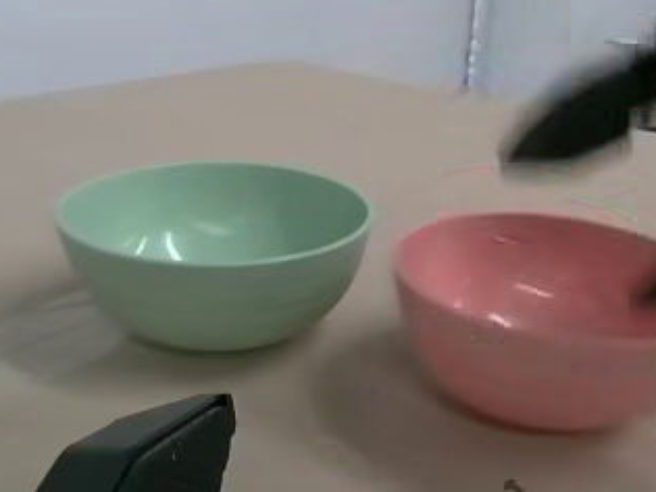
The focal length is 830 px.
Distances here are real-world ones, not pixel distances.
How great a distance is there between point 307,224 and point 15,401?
0.151 m

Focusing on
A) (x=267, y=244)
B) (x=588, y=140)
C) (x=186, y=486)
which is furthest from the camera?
(x=267, y=244)

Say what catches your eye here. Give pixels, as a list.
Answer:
- small round salmon-pink plastic bowl [559,317]

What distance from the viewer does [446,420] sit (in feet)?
1.023

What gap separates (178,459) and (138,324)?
267 millimetres

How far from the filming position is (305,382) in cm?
33.9

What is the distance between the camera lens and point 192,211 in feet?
1.383

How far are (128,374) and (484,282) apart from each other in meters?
0.156

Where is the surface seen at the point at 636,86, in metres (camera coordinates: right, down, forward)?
(0.106, -0.055, 0.279)

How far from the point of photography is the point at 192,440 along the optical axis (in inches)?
3.53

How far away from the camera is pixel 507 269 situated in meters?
0.363

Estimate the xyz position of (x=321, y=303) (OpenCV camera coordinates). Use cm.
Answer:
(-0.2, 2.4, 34.3)

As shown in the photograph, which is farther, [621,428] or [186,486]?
[621,428]

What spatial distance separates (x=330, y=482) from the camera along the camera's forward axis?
0.279 meters

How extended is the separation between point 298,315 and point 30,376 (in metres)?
0.112

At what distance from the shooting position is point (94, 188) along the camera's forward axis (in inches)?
15.43

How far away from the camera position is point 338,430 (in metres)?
0.307
